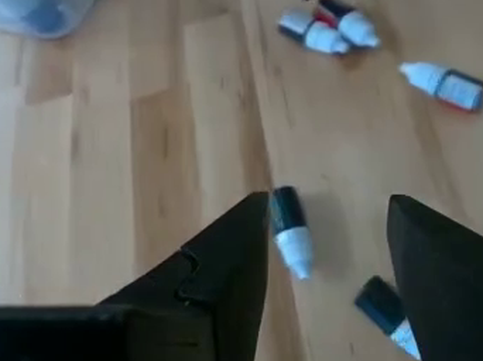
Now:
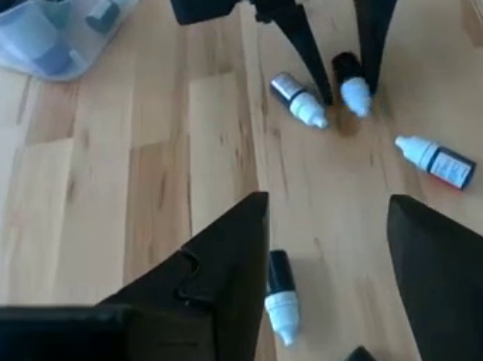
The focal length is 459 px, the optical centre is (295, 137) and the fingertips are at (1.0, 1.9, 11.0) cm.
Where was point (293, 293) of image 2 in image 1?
[305, 228]
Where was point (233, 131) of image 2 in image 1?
[233, 74]
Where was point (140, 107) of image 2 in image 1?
[136, 57]
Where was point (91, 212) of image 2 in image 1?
[96, 168]
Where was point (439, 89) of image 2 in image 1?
[446, 9]
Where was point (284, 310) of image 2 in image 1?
[296, 246]
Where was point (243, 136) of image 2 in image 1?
[244, 78]
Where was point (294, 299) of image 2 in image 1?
[306, 234]
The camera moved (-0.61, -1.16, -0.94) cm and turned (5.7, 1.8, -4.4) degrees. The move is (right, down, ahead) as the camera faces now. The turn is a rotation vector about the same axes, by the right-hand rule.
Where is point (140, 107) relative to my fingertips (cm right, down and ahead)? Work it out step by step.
Same point in image 1: (136, 57)
Lens distortion: small
Corrected for the turn = (136, 57) rotated by (-5.7, -1.8, 4.4) degrees = (127, 90)
Parallax in y = 90 - 107 = -17 px
Pixels from centre = 90 - 137 = -47 px
Depth = (focal length * move down - pixels from centre * move ahead) / parallax = (459 * (-1.16) - (-47) * (-0.94)) / (-17) = (-532.44 - 44.18) / (-17) = -576.62 / (-17) = 33.9 cm
Right of the camera = (x - centre x) * depth / focal length = (140 - 295) * 33.9 / 459 = -11.4 cm
Down from the camera = (y - centre y) * depth / focal length = (107 - 137) * 33.9 / 459 = -2.2 cm
Offset = (right, down, depth) - fingertips = (-11.4, -2.2, 33.9) - (1.0, 1.9, 11.0) = (-12.4, -4.1, 22.9) cm
Is that point where the fingertips would close? no
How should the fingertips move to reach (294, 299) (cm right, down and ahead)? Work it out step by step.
Same point in image 1: (306, 234)
Lens distortion: small
Corrected for the turn = (306, 234) rotated by (-5.7, -1.8, 4.4) degrees = (282, 283)
Parallax in y = 283 - 299 = -16 px
Pixels from centre = 283 - 137 = 146 px
Depth = (focal length * move down - pixels from centre * move ahead) / parallax = (459 * (-1.16) - 146 * (-0.94)) / (-16) = (-532.44 - (-137.24)) / (-16) = -395.2 / (-16) = 24.7 cm
Right of the camera = (x - centre x) * depth / focal length = (294 - 295) * 24.7 / 459 = -0.1 cm
Down from the camera = (y - centre y) * depth / focal length = (299 - 137) * 24.7 / 459 = 8.7 cm
Offset = (right, down, depth) - fingertips = (-0.1, 8.7, 24.7) - (1.0, 1.9, 11.0) = (-1.1, 6.8, 13.7) cm
Is that point where the fingertips would close? no
